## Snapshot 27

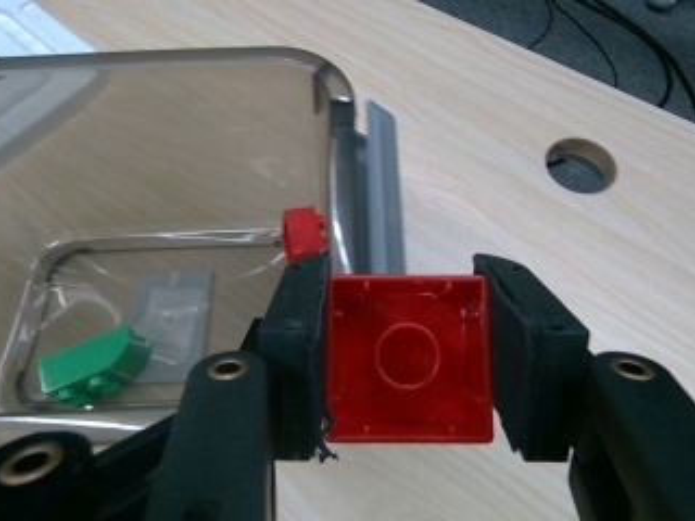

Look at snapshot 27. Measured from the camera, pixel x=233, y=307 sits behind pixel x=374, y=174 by 12.0 cm.
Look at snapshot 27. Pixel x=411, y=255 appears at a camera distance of 30.8 cm.
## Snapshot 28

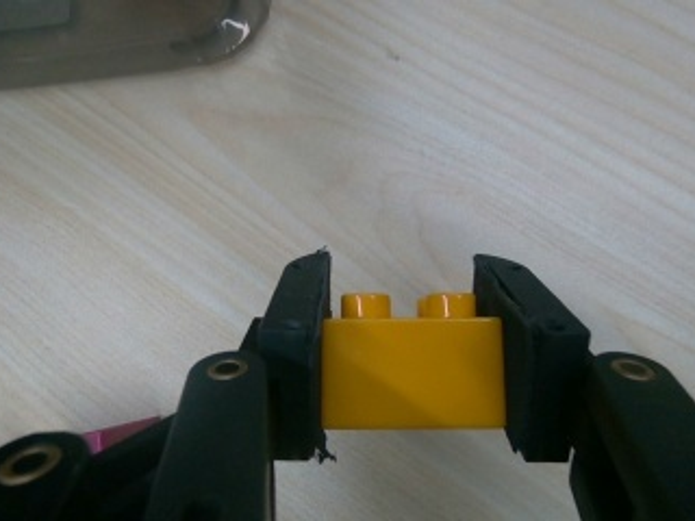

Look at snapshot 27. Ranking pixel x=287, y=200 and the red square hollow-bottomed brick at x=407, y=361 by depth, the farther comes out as pixel x=287, y=200.
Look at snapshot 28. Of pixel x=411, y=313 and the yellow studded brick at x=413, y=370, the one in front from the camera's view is the yellow studded brick at x=413, y=370.
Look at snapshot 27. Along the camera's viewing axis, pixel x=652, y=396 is 6.1 cm out.
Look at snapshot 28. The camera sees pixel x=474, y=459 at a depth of 14.0 cm.
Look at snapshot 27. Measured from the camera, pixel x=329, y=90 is 20.0 cm away.
